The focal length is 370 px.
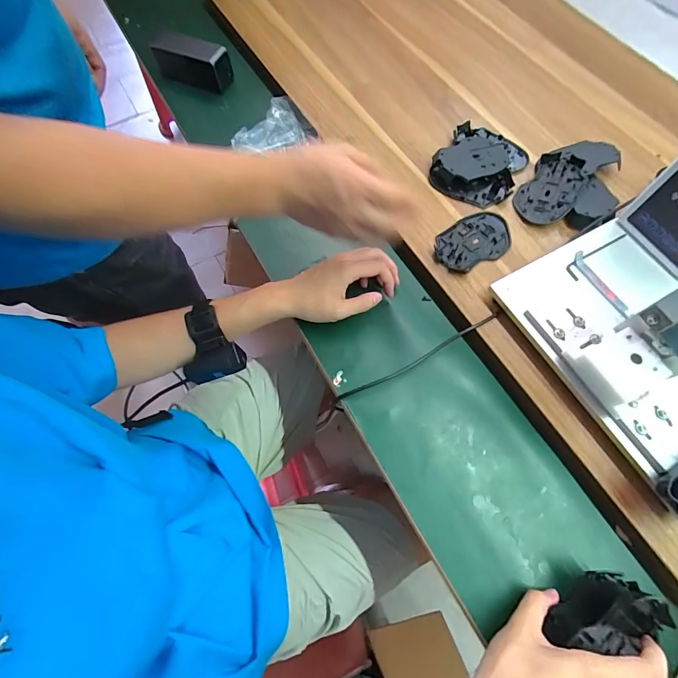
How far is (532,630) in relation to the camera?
329 millimetres

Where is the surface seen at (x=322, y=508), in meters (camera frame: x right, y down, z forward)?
(-0.026, 0.267, 0.589)

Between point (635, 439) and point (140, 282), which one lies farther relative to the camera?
point (140, 282)

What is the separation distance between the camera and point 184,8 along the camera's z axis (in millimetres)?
751

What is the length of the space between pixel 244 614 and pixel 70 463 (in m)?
0.30

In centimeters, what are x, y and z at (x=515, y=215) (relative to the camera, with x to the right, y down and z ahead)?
(24.7, -17.2, 52.2)

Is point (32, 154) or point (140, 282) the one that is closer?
point (32, 154)

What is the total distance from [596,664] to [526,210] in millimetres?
496

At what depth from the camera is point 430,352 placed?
0.46m

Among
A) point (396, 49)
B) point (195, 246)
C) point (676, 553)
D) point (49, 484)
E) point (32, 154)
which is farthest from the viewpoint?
point (195, 246)

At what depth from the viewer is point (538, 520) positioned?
396mm

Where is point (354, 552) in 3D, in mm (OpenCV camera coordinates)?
(22, 302, 529)

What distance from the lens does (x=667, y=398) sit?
1.283 ft

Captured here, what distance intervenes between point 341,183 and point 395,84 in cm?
44.3

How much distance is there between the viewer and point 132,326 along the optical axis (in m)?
0.45

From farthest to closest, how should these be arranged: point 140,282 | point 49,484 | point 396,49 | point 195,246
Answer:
point 195,246, point 396,49, point 140,282, point 49,484

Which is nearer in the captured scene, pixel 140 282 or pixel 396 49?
pixel 140 282

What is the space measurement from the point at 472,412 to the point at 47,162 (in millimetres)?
461

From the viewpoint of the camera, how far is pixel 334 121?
23.73 inches

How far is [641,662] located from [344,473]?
864mm

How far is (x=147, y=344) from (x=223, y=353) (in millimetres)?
92

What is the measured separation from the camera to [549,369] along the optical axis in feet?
1.42

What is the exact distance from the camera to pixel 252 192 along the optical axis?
35.0 cm
